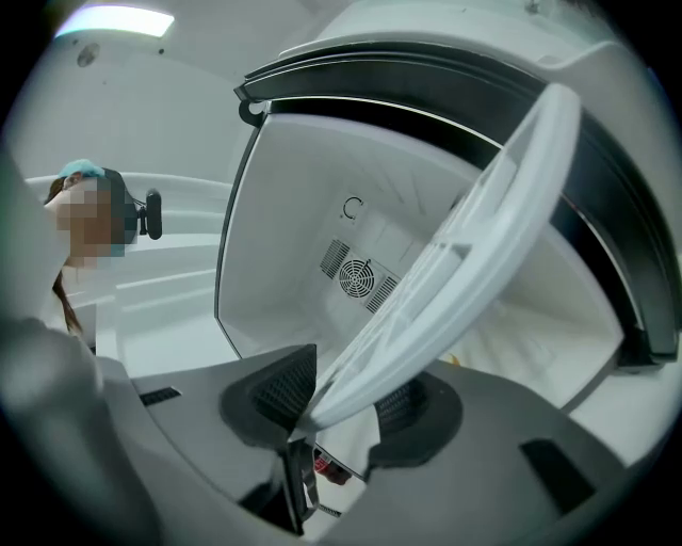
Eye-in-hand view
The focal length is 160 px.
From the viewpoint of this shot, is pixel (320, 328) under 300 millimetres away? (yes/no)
No.
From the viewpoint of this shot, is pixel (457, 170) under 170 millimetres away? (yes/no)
Yes.
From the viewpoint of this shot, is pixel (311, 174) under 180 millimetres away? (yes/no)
No.
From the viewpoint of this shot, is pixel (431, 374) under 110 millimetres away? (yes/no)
Yes.
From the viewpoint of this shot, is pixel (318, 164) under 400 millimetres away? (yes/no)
Yes.
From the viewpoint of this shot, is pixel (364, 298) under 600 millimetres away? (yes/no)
Yes.
